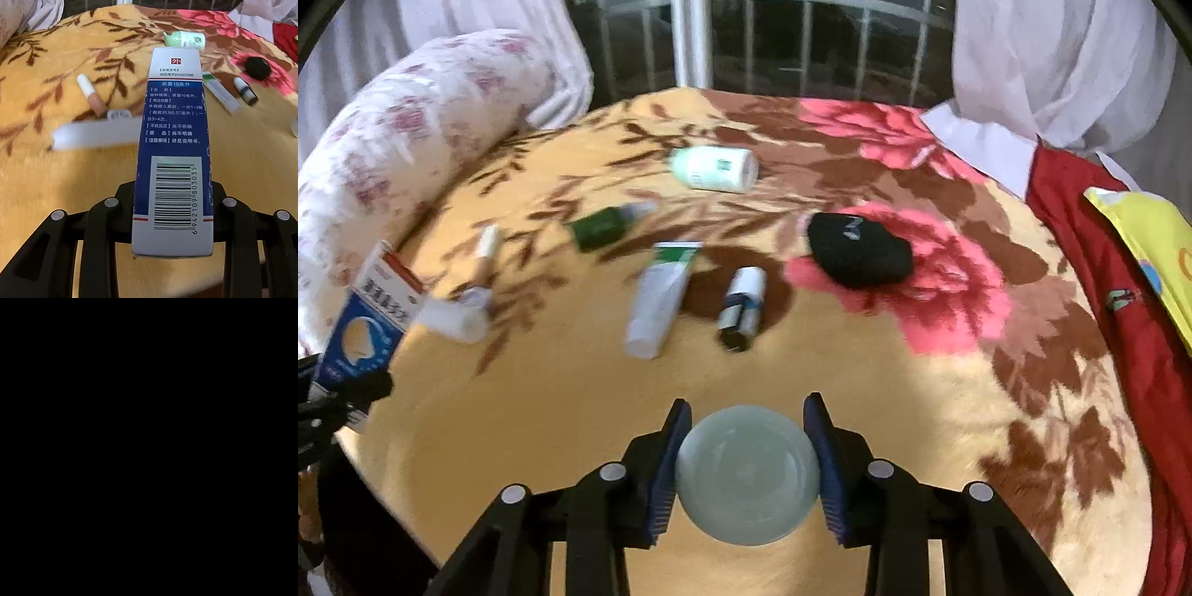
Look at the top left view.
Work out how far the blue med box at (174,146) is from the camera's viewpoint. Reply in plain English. It's roughly 8.0 centimetres from the lens.
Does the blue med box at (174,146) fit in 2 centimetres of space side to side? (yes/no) No
